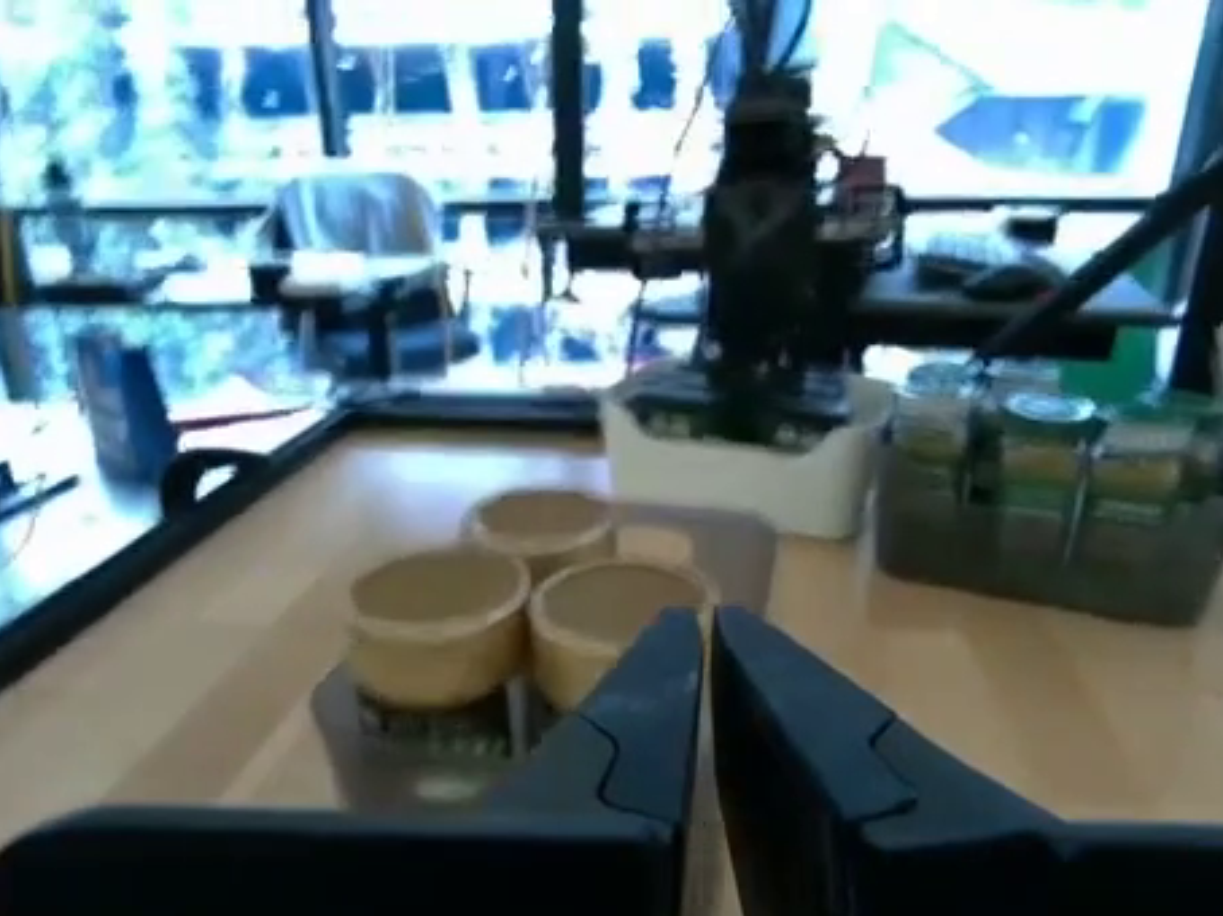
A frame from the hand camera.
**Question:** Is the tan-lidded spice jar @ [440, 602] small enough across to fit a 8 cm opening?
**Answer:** yes

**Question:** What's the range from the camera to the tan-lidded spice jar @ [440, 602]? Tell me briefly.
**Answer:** 27.5 cm.

